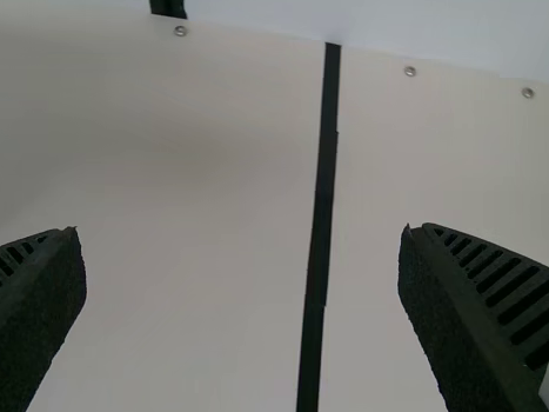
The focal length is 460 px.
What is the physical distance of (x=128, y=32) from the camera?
492 millimetres

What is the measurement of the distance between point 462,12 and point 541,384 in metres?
0.480

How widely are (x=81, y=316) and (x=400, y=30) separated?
0.420 metres

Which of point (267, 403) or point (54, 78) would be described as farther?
point (54, 78)

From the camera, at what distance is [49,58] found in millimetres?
468

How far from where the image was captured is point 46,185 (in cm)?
41.5

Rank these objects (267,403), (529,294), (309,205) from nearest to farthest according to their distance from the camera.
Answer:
1. (529,294)
2. (267,403)
3. (309,205)

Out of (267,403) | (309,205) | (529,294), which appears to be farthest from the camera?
(309,205)

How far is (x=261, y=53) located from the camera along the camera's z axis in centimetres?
50.1

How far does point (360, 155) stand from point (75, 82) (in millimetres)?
294

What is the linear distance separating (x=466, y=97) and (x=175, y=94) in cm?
31.7

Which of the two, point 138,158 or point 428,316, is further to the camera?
point 138,158

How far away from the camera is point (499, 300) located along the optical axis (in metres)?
0.085

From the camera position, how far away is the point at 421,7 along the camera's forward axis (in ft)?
1.519

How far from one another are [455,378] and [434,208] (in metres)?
0.392

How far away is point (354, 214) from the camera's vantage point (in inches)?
17.33

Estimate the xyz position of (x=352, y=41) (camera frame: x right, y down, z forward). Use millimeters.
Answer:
(86, -183, 515)

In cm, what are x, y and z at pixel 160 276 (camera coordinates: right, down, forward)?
(-9.8, 6.0, 39.6)

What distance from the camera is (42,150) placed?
1.405ft

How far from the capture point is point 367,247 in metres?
0.429

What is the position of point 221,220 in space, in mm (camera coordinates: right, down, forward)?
(-48, 13, 422)

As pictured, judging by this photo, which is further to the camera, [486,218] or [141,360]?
[486,218]

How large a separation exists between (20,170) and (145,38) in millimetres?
188
